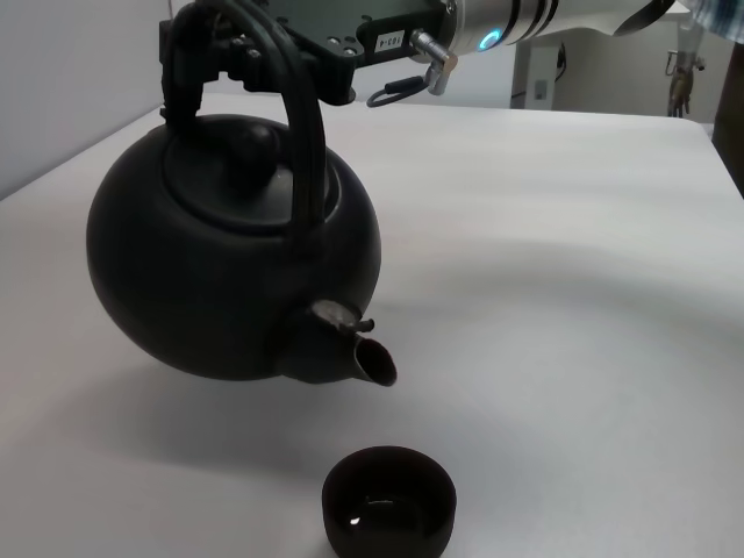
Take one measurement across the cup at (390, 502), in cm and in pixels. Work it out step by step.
Physical span ≈ 5.2 cm
Endpoints: (322, 502), (456, 502)
Span in the image = 456 - 322 = 134 px
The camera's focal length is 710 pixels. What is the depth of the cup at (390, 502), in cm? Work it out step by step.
Depth = focal length × physical span / span in the image = 710 × 5.2 / 134 = 27.6 cm
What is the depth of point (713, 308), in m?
0.44
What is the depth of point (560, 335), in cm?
41.7
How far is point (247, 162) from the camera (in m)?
0.29
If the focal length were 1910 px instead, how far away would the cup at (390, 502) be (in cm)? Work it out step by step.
Depth = focal length × physical span / span in the image = 1910 × 5.2 / 134 = 74.1 cm
